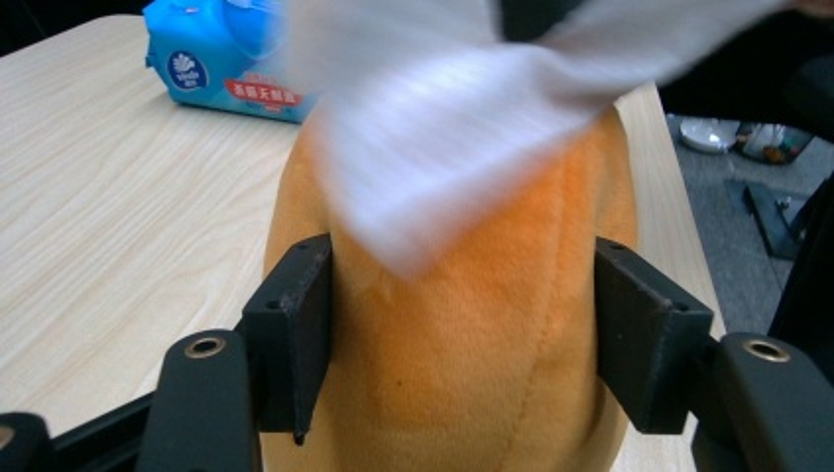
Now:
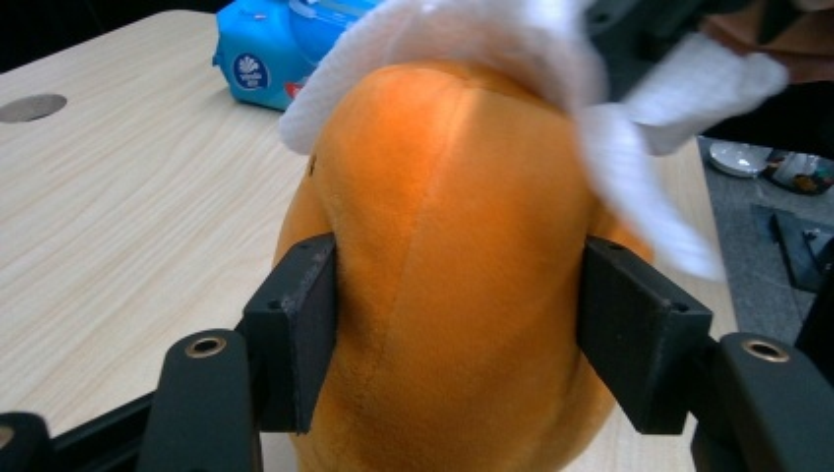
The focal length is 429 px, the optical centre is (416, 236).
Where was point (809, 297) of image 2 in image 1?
[787, 266]
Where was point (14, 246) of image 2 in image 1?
out of view
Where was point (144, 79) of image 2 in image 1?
[77, 88]
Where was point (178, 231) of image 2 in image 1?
[108, 247]
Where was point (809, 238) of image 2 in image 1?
[782, 208]
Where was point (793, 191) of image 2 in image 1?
[763, 163]
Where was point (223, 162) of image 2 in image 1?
[161, 169]
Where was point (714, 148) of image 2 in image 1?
[685, 125]
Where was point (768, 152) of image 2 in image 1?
[736, 126]
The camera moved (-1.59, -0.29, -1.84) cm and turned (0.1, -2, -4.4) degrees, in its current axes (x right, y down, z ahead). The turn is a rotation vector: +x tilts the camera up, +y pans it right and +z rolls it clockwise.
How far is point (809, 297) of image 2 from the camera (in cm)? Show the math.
Match in image 1: (787, 266)
Lens distortion: small
With the camera's turn undone = (787, 266) rotated by (-0.1, 2, 4.4) degrees = (810, 298)
Parallax in x = 810 − 809 = 1 px, too small to triangulate
Depth ≈ 103.8 cm
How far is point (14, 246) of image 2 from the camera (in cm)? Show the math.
Match in image 1: out of view, so can't triangulate
Depth ≈ 23.6 cm
